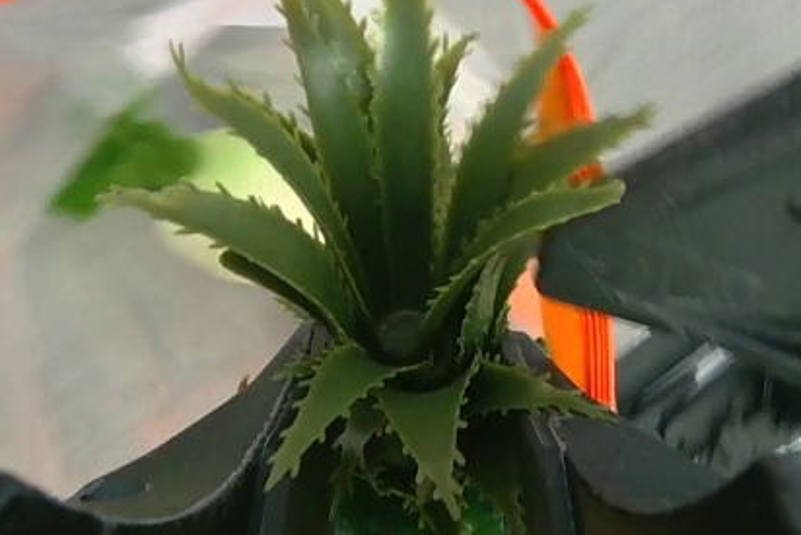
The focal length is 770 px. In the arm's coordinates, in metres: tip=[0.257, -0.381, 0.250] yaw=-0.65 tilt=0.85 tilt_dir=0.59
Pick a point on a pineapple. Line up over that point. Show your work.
Pineapple: at (395, 242)
Going straight down, the gripper lands at: (256, 246)
Gap right in the image: about -0.015 m (measured in the arm's xy plane; from this camera angle, the point appears right of the landing spot)
Gap up in the image: about 0.021 m
Image right, in the arm's axes = (cos(yaw), sin(yaw)) = (cos(-0.65), sin(-0.65)) = (0.796, -0.605)
Image up, in the arm's axes = (-sin(yaw), cos(yaw)) = (0.605, 0.796)
Move = gap right * image right + gap up * image up = -0.015 * (0.796, -0.605) + 0.021 * (0.605, 0.796) = (0.001, 0.026) m
Goal = tip + move = (0.257, -0.381) + (0.001, 0.026) = (0.258, -0.355) m
Length of the move = sqrt(0.001^2 + 0.026^2) = 0.026 m
Lined up before the move (within 0.02 m)? 0.026 >= 0.02, so no
